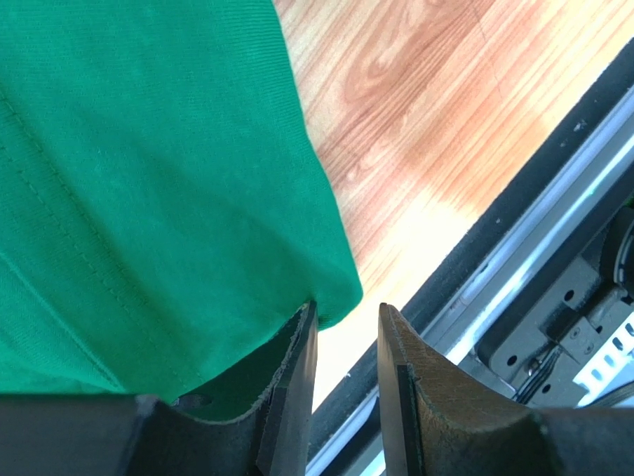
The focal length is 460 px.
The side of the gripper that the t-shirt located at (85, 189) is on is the left.
